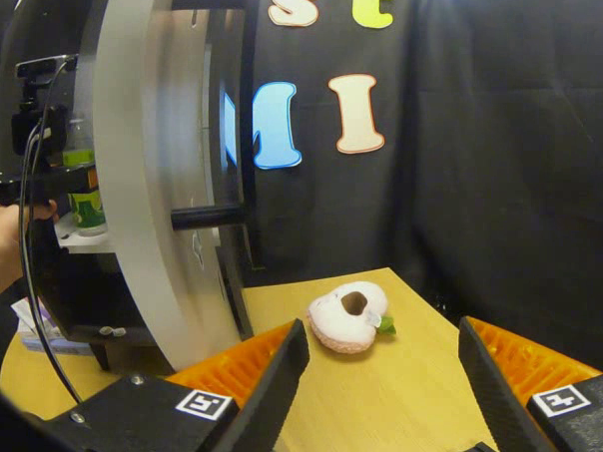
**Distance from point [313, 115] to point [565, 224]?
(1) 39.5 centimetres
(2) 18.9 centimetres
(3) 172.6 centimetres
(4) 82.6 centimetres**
4

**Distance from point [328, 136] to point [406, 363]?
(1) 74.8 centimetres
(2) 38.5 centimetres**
1

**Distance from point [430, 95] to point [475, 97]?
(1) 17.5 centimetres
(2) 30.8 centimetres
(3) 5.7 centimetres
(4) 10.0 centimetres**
1

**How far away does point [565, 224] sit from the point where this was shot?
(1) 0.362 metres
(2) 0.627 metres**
2

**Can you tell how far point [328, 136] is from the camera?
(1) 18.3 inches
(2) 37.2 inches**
2

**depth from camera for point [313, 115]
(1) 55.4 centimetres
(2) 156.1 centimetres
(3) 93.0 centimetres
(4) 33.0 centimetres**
3

